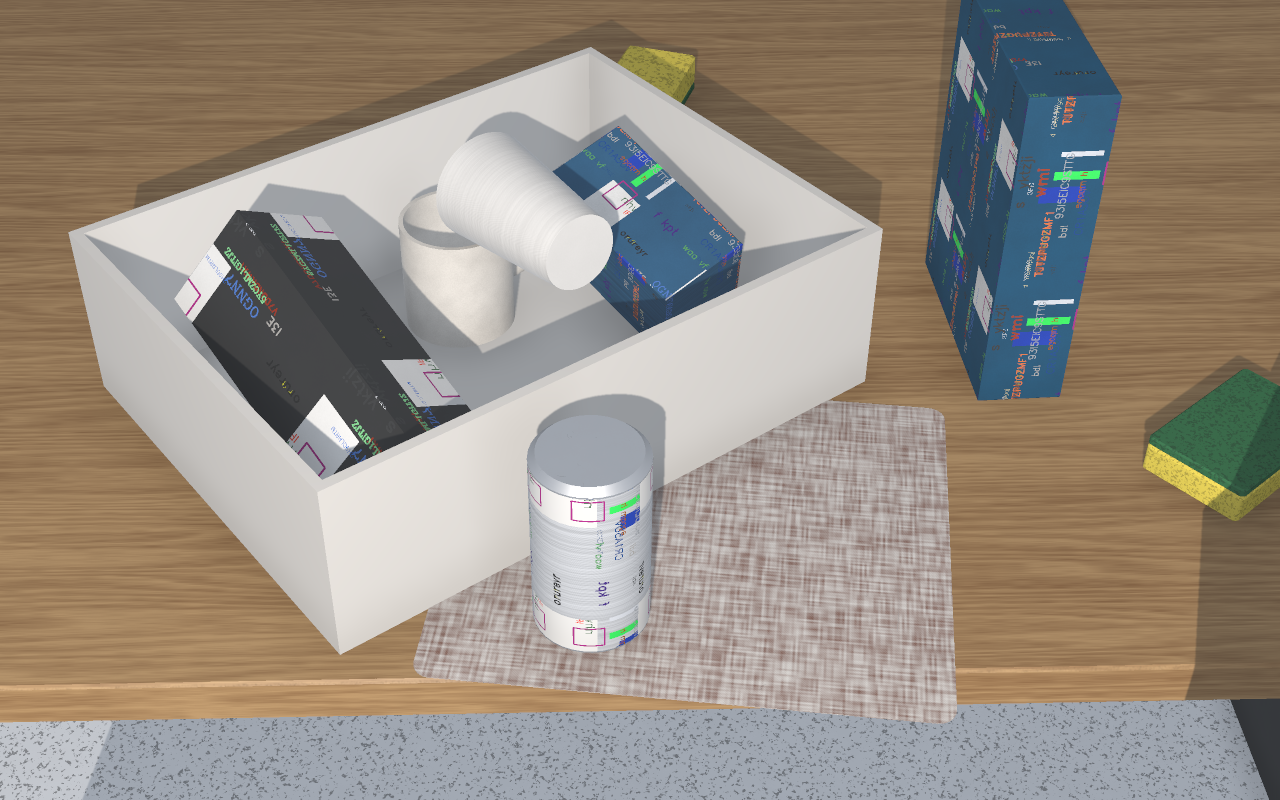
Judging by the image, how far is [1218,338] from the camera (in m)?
1.199

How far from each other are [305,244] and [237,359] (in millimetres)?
79

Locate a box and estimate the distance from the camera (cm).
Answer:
[1019,191], 104.1 cm

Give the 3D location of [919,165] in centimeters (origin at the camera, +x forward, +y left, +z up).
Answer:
(137.1, -21.9, 18.4)

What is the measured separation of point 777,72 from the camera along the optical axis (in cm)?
148.7

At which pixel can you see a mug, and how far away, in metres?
(452, 281), 1.142 metres

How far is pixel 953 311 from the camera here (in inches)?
46.93

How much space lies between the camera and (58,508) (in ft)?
3.451

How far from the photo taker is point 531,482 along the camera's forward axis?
907 millimetres

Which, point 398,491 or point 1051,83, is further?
point 1051,83

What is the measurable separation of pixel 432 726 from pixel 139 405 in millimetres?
888

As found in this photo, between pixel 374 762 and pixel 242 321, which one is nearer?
pixel 242 321

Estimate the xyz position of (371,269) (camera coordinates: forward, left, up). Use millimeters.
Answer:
(1230, 189, 92)

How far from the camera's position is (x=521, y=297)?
4.008 feet

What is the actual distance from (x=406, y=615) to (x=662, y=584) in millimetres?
147

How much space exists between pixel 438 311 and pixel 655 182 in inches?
6.57

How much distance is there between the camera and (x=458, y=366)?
1.160 m

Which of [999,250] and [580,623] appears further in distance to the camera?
[999,250]

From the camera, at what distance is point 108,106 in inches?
56.27
